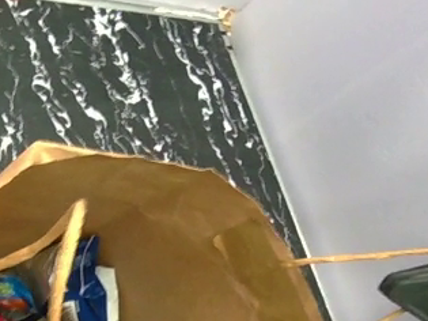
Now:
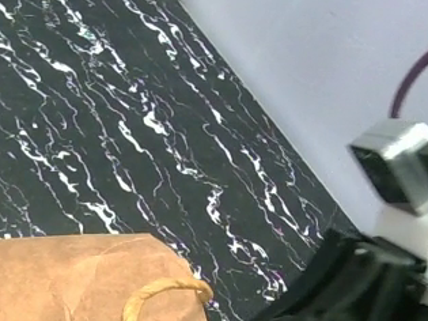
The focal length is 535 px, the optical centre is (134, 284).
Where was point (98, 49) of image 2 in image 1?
[135, 99]
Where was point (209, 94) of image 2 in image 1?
[232, 163]
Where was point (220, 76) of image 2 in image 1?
[248, 144]
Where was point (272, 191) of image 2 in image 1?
hidden
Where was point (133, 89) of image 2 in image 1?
[158, 147]
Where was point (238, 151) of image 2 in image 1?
hidden
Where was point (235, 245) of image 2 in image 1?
out of view
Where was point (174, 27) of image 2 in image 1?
[217, 84]
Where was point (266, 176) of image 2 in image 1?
hidden
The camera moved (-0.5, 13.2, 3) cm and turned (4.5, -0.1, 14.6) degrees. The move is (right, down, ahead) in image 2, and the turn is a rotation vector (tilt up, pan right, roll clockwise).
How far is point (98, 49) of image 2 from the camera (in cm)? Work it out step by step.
Match in image 1: (135, 99)
Lens distortion: small
With the camera's turn undone = (135, 99) rotated by (-4.5, 0.1, -14.6) degrees = (96, 150)
Parallax in y = 150 - 49 = 101 px
Pixels from centre = 150 - 284 = -134 px
Depth = (focal length * move down - pixels from centre * move ahead) / parallax = (535 * 13.2 - (-134) * 3) / 101 = (7062 - (-402)) / 101 = 7464 / 101 = 73.9 cm
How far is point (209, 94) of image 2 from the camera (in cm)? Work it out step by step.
Match in image 1: (232, 163)
Lens distortion: small
With the camera's turn undone = (232, 163) rotated by (-4.5, 0.1, -14.6) degrees = (204, 186)
Parallax in y = 186 - 94 = 92 px
Pixels from centre = 186 - 284 = -98 px
Depth = (focal length * move down - pixels from centre * move ahead) / parallax = (535 * 13.2 - (-98) * 3) / 92 = (7062 - (-294)) / 92 = 7356 / 92 = 80.0 cm
